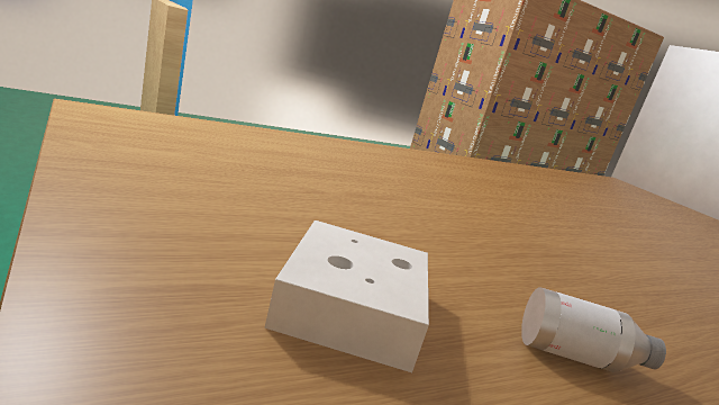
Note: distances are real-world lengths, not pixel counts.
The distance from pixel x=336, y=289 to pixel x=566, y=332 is 22.2 cm.
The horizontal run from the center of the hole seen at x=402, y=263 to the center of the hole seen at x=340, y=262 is 6.6 cm.
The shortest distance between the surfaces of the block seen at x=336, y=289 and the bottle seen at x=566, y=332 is 11.1 cm.
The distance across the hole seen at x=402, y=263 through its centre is 2.1 cm.
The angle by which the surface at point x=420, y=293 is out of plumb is 90°.
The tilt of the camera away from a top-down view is 72°.
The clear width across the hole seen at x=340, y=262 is 2.4 cm.
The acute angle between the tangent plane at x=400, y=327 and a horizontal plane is 90°.
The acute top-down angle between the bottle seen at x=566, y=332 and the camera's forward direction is 85°.
